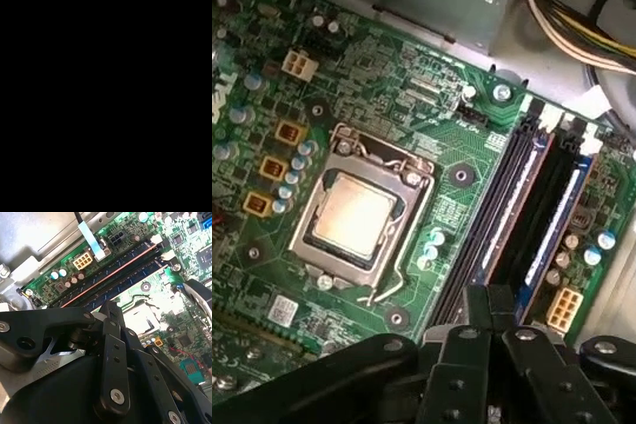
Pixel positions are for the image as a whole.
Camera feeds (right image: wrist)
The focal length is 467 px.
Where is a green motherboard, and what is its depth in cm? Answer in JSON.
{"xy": [250, 85], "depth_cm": 21.4}
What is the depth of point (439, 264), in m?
0.222
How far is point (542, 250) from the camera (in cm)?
19.7
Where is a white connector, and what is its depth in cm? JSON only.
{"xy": [566, 307], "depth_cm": 21.0}
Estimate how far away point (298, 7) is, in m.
0.222
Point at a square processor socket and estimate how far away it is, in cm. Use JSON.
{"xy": [356, 215], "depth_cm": 21.7}
